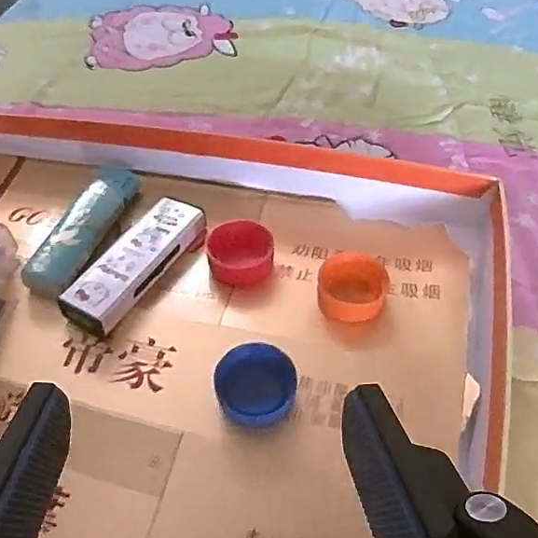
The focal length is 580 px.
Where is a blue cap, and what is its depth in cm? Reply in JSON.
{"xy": [255, 379], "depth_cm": 20.8}
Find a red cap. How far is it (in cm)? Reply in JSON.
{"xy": [239, 248], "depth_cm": 25.6}
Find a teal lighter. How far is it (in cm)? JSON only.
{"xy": [68, 248], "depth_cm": 25.8}
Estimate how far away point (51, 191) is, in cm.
30.8
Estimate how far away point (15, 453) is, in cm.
9.1
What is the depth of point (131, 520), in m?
0.190
